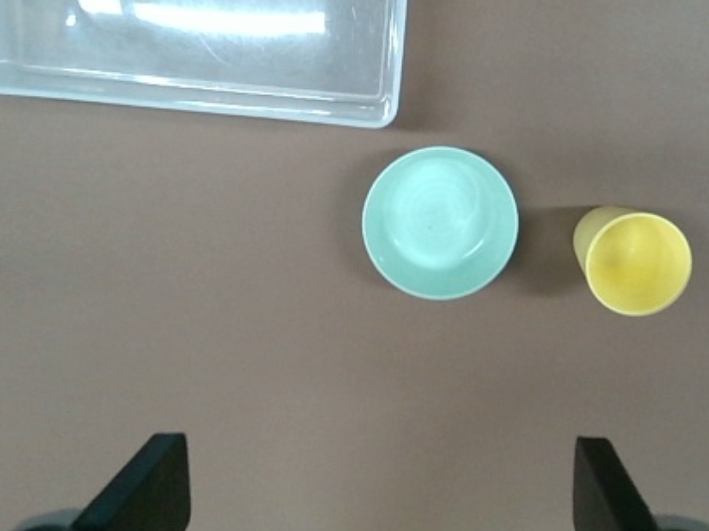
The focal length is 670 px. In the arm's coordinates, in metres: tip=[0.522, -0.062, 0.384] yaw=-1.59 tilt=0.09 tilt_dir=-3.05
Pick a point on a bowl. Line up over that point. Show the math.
Bowl: pixel (440, 222)
Where the gripper would land: (405, 216)
Gap right in the picture: about 0.029 m
Gap up in the picture: about -0.005 m
Picture right, in the arm's axes = (cos(yaw), sin(yaw)) = (cos(-1.59), sin(-1.59)) = (-0.019, -1.000)
Picture up, in the arm's axes = (-sin(yaw), cos(yaw)) = (1.000, -0.019)
Move = gap right * picture right + gap up * picture up = 0.029 * (-0.019, -1.000) + (-0.005) * (1.000, -0.019) = (-0.006, -0.029) m
New position = tip + move = (0.522, -0.062) + (-0.006, -0.029) = (0.516, -0.091) m
Distance to move = sqrt((-0.006)^2 + (-0.029)^2) = 0.030 m
Lined up before the move (within 0.02 m)? 0.030 >= 0.02, so no
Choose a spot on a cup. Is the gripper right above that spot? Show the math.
Cup: pixel (636, 260)
Where the gripper would land: (405, 216)
Gap right in the picture: about 0.188 m
Gap up in the picture: about -0.037 m
Picture right, in the arm's axes = (cos(yaw), sin(yaw)) = (cos(-1.59), sin(-1.59)) = (-0.019, -1.000)
Picture up, in the arm's axes = (-sin(yaw), cos(yaw)) = (1.000, -0.019)
Move = gap right * picture right + gap up * picture up = 0.188 * (-0.019, -1.000) + (-0.037) * (1.000, -0.019) = (-0.041, -0.187) m
New position = tip + move = (0.522, -0.062) + (-0.041, -0.187) = (0.481, -0.249) m
Distance to move = sqrt((-0.041)^2 + (-0.187)^2) = 0.191 m
Lined up (within 0.02 m)? 0.191 >= 0.02, so no
